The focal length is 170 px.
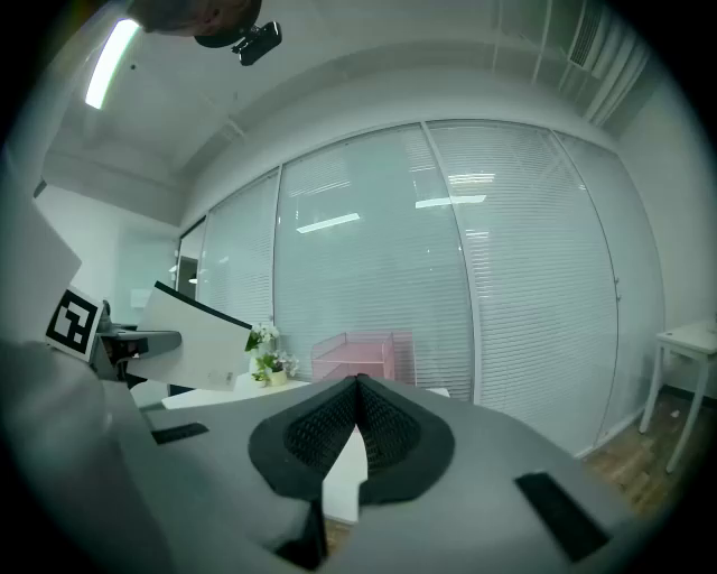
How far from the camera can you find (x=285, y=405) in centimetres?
6.8

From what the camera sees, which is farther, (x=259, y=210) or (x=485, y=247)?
(x=259, y=210)

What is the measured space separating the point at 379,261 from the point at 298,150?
1.25 m

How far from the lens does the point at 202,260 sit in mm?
1431

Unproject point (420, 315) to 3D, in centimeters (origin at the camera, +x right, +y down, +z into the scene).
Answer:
(28.3, 13.1, 73.8)

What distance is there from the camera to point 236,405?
5.9 cm

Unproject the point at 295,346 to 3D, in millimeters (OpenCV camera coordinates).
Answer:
(-365, 348, 913)

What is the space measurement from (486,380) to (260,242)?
1592mm

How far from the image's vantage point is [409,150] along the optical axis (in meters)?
0.87

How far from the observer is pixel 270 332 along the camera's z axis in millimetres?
872

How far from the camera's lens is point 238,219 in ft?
4.24

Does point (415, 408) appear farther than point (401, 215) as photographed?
No

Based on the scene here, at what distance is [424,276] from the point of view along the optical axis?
75.8cm

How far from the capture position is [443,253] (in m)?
0.74

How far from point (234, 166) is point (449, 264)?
2478mm

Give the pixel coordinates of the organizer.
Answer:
(353, 353)

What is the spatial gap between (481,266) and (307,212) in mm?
1033

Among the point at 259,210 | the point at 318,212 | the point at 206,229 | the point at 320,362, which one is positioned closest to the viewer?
the point at 320,362
